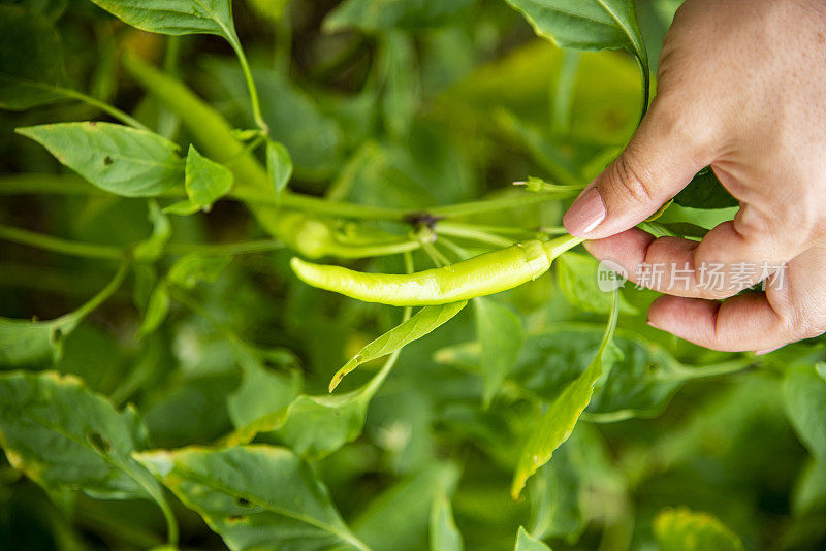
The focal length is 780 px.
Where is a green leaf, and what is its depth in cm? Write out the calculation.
Location: (573, 356)
Opposite edges: (437, 353), (743, 368)
Size in the image = sqrt((743 - 437)^2 + (368 - 353)^2) = 306 px
Actual size: about 11.5 cm
Depth = focal length * actual size / size in the image = 780 * 11.5 / 306 = 29.3 cm
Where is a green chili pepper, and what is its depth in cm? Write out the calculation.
Location: (443, 277)
Opposite edges: (300, 279), (581, 241)
Size in the image = sqrt((581 - 300)^2 + (279 - 241)^2) = 284 px
Actual size: about 8.0 cm
Depth = focal length * actual size / size in the image = 780 * 8.0 / 284 = 22.0 cm
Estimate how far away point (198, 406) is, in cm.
33.7
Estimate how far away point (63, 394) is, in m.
0.277
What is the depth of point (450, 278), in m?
0.222
